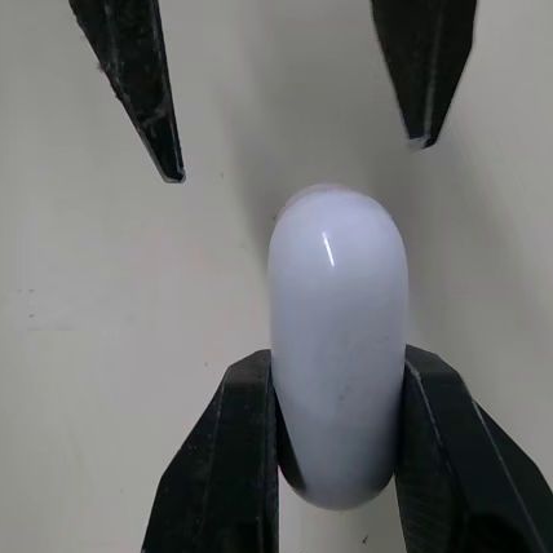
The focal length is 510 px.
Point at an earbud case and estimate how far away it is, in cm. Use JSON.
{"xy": [337, 297], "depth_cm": 6.9}
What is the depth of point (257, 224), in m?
0.192
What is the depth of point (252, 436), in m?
0.066
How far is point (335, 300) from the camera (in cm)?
6.9
